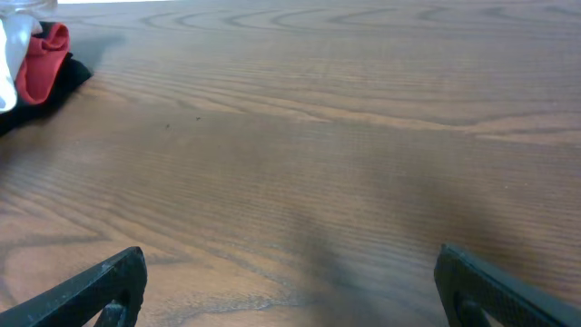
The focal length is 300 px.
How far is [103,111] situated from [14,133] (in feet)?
0.40

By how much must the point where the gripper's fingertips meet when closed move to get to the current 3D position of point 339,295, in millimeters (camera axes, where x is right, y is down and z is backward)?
(37, 59, -111)

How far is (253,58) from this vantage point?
434mm

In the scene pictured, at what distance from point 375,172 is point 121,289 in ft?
0.75

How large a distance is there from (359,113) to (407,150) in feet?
0.23

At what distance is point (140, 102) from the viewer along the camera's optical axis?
402 millimetres

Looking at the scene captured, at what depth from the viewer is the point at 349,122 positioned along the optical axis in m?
0.32

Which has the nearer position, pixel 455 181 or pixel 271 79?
pixel 455 181

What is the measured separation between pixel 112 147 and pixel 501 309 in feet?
1.25

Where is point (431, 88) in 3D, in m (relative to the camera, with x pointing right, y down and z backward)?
(0.164, -0.084, -0.334)

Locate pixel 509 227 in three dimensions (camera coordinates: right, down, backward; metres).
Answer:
(0.167, 0.049, -0.219)

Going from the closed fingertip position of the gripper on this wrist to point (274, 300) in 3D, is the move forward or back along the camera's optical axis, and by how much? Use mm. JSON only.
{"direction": "forward", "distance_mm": 115}

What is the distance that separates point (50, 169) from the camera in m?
0.34

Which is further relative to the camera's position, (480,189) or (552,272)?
(480,189)

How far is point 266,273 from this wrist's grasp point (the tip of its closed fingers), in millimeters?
138

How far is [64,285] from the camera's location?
6.8 cm

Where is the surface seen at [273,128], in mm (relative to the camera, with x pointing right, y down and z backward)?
(-16, -37, -328)

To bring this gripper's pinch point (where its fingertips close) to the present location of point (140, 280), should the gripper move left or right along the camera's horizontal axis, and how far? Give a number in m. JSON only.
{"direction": "left", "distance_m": 0.047}

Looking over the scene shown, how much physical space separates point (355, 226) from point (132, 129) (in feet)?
0.96

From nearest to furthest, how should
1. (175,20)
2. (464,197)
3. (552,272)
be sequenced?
(552,272) < (464,197) < (175,20)

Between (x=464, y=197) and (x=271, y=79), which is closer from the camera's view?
(x=464, y=197)

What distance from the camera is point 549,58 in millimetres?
339

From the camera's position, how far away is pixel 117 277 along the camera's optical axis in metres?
0.08

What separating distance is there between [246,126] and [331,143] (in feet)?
0.33

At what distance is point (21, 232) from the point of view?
28.2cm

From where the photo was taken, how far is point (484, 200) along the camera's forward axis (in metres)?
0.24

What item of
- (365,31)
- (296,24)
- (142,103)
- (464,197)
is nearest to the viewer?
(464,197)
